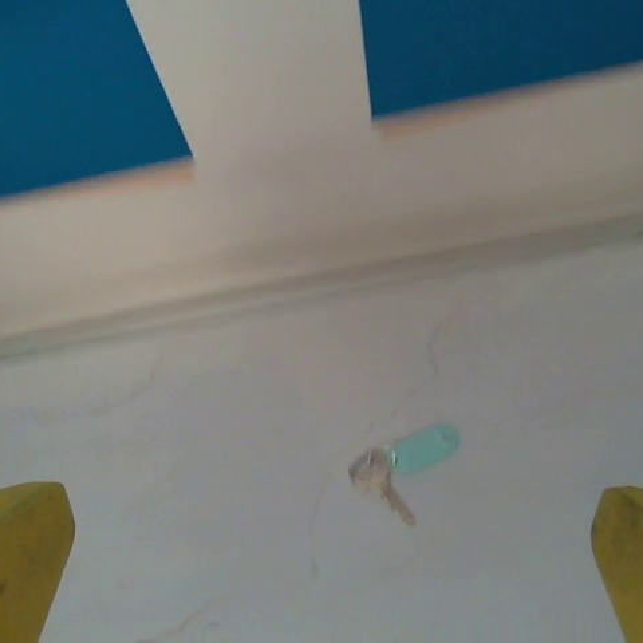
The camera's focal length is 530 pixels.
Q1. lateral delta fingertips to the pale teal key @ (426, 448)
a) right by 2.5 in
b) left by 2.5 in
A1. a

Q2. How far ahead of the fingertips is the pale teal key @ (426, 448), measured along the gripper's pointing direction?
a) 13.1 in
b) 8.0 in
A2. b

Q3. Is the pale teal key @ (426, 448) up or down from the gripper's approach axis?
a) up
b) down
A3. b

